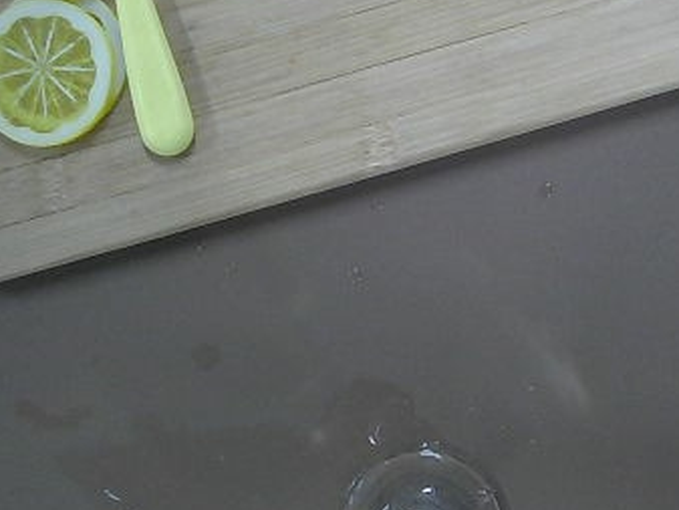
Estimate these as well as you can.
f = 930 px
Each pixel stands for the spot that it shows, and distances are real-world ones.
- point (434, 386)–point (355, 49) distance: 14 centimeters.
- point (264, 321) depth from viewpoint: 40 centimeters.
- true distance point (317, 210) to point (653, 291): 15 centimeters.
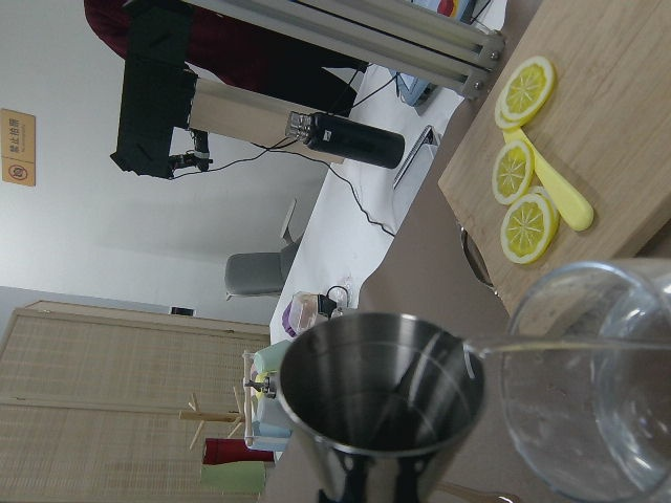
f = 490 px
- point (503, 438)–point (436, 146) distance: 50 centimeters.
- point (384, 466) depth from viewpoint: 14 centimeters.
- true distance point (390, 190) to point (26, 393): 164 centimeters.
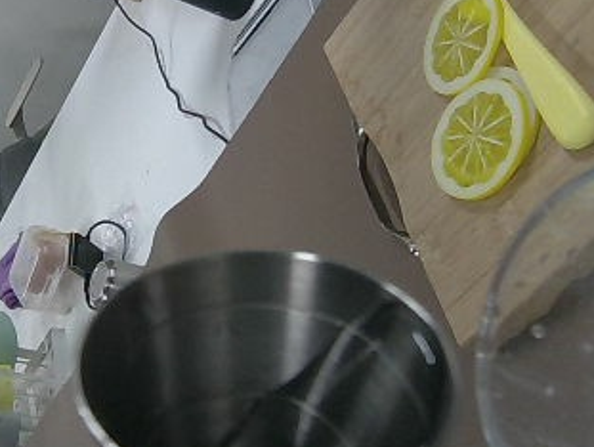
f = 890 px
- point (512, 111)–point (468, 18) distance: 6 centimeters.
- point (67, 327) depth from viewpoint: 116 centimeters.
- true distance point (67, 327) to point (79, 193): 21 centimeters.
